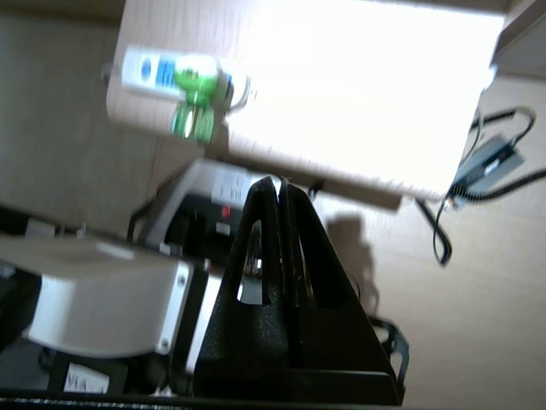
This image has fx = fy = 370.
What depth would a depth sensor at the camera report for pixel 356,68? 0.5 metres.
Can you tell how far the point seen at 151,72 is from the camera? 0.5 metres.
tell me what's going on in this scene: a black gripper points out over a pale tabletop, with a small green and clear bottle and a white and blue item near one corner. below and to the left is some white and black machinery, and on the right there are dark cables by a grey box. the light is very bright on the table and dim elsewhere.
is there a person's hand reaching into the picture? no, there's no hand in view.
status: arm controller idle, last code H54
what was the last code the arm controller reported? the last code was H54.
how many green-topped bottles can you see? just one
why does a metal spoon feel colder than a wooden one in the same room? metal conducts heat away from your hand faster than wood does.
distance from camera to pixel 24,122? 1.4 metres.
